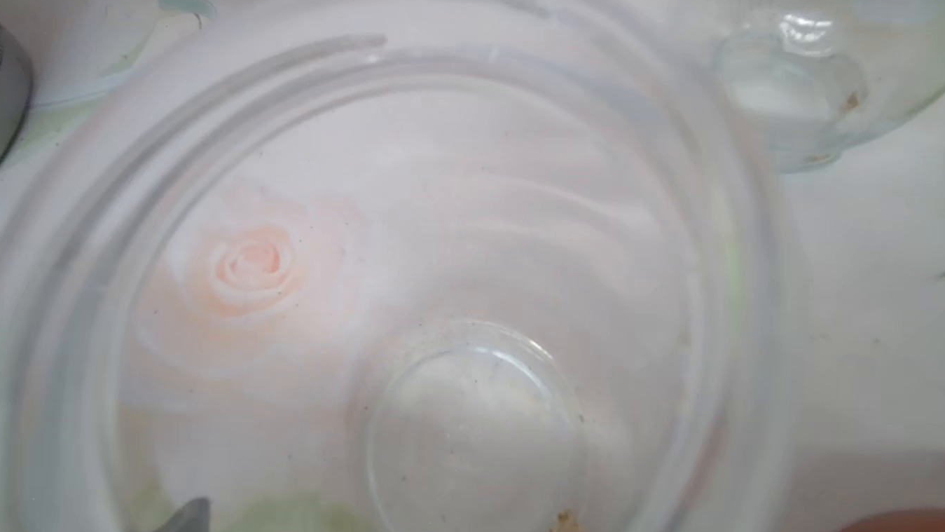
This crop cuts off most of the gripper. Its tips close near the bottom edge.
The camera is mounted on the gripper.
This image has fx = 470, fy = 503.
Question: Robot, how far are your fingertips from the jar seen at (x=378, y=299) in centimetres? Answer in JSON.
Answer: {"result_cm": 7.8}

